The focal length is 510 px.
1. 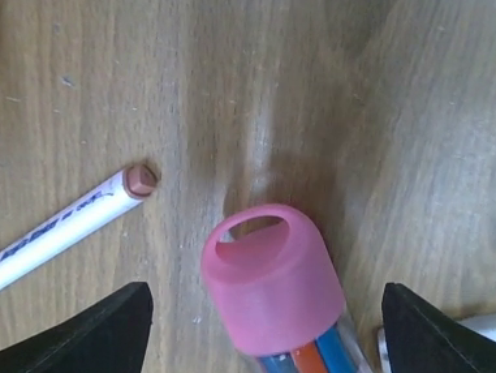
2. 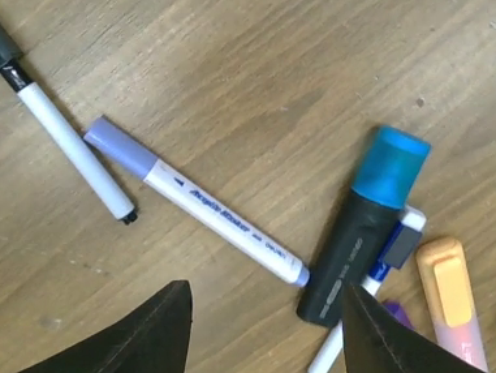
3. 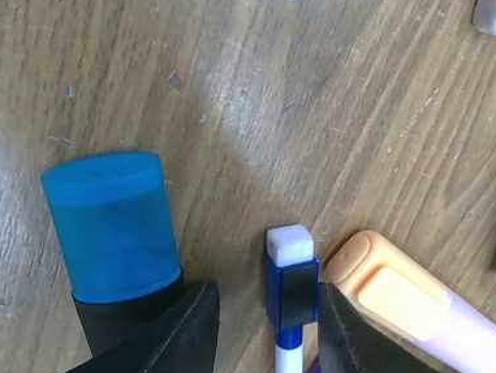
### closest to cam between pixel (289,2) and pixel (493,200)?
That would be pixel (289,2).

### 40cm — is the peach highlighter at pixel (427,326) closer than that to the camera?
Yes.

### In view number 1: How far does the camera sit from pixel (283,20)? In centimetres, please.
16.4cm from the camera.

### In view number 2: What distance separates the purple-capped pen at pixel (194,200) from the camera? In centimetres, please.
I'd say 23.4cm.

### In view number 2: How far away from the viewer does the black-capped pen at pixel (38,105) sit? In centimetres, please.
The depth is 22.0cm.

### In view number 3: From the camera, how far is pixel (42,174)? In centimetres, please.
Its depth is about 11.8cm.

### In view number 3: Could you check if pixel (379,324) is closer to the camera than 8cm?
No.

